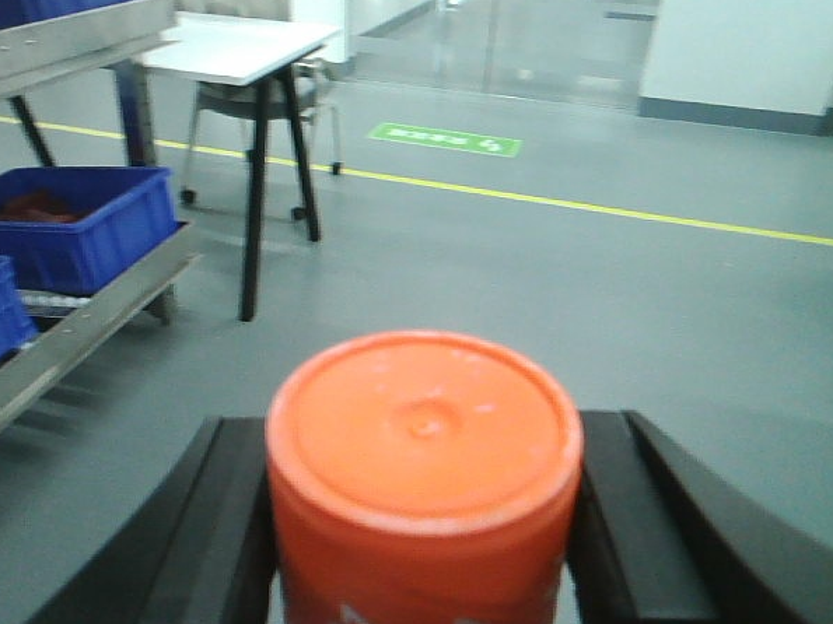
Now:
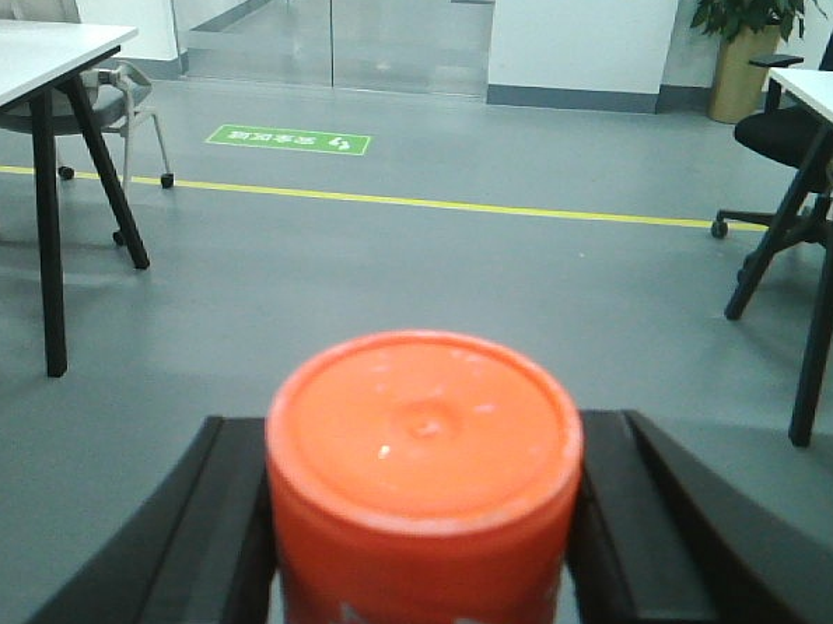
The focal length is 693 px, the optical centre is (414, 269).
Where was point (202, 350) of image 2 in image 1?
[363, 312]
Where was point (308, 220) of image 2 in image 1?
[459, 211]
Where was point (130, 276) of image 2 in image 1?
[305, 246]
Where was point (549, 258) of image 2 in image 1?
[692, 264]
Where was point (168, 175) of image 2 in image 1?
[338, 163]
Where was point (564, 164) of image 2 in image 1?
[716, 178]
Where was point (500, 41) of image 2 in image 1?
[658, 55]
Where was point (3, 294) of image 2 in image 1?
[202, 251]
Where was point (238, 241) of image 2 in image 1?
[396, 225]
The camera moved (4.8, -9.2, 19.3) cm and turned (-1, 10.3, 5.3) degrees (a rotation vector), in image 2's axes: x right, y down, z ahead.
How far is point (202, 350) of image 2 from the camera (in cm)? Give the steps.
Same point in image 1: (363, 312)
Lens distortion: small
Without the rotation = (363, 312) rotated by (1, -10.3, -5.3) degrees = (239, 311)
Parallax in y = 311 − 350 = -39 px
Pixels from centre = 311 − 269 = 42 px
Depth = (focal length × move down − pixels from centre × move ahead) ÷ parallax = (693 × (-9.2) − 42 × 19.3) ÷ (-39) = (-6375.6 − 810.6) ÷ (-39) = -7186.2 ÷ (-39) = 184.3 cm
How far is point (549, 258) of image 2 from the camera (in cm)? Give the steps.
Same point in image 1: (692, 264)
Lens distortion: small
Without the rotation = (692, 264) rotated by (1, -10.3, -5.3) degrees = (554, 234)
Parallax in y = 234 − 258 = -24 px
Pixels from centre = 234 − 269 = -35 px
Depth = (focal length × move down − pixels from centre × move ahead) ÷ parallax = (693 × (-9.2) − (-35) × 19.3) ÷ (-24) = (-6375.6 − (-675.5)) ÷ (-24) = -5700.1 ÷ (-24) = 237.5 cm
